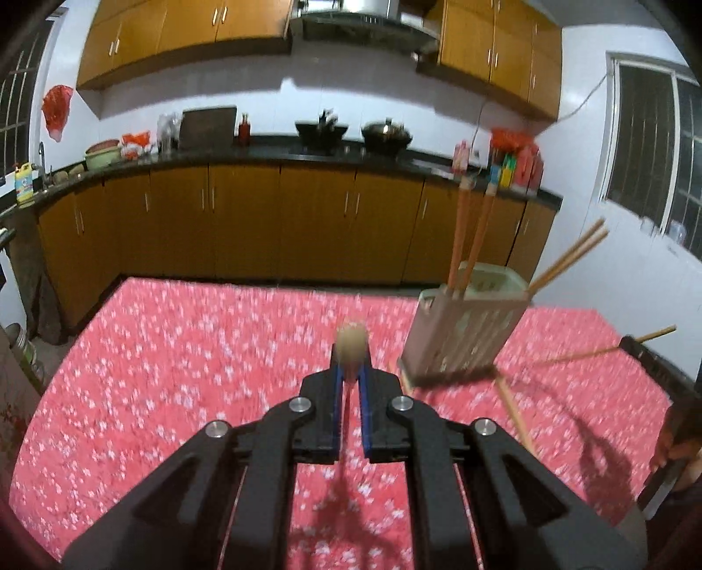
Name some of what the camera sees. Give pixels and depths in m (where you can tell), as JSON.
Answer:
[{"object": "red floral tablecloth", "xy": [175, 373], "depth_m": 0.269}, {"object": "bamboo chopstick", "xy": [351, 344]}, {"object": "beige perforated utensil holder", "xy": [464, 333], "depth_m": 0.274}]

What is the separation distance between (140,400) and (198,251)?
134.5cm

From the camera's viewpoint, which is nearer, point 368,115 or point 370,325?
point 370,325

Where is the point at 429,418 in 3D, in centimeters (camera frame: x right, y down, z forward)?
(2.3, 3.9, 6.9)

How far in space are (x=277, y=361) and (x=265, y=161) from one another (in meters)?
1.161

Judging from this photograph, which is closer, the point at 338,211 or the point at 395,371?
the point at 395,371

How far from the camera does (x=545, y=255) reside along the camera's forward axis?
1704 mm

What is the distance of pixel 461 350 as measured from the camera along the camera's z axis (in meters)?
0.293

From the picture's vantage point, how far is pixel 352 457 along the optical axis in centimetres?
22.8

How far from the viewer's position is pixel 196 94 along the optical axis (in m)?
1.301

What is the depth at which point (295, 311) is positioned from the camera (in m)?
0.412

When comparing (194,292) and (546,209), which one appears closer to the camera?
(194,292)

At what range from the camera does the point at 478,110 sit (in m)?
1.623

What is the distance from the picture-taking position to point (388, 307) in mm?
457

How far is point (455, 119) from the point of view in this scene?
1661 mm

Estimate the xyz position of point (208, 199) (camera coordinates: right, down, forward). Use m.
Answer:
(-0.746, -0.454, 1.226)

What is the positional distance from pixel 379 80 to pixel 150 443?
2.084 metres

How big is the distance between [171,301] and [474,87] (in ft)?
7.087
